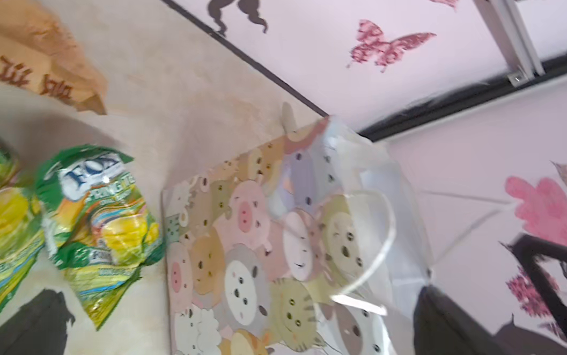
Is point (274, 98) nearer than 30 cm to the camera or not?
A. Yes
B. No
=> B. No
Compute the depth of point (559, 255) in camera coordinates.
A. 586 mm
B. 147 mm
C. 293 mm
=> C. 293 mm
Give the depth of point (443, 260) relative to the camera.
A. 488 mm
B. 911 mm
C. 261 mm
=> B. 911 mm
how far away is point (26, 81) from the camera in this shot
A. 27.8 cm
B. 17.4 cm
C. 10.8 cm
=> A. 27.8 cm
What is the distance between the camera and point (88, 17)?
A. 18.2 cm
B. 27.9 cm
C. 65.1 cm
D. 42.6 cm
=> D. 42.6 cm
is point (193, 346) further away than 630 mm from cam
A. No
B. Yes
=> A. No
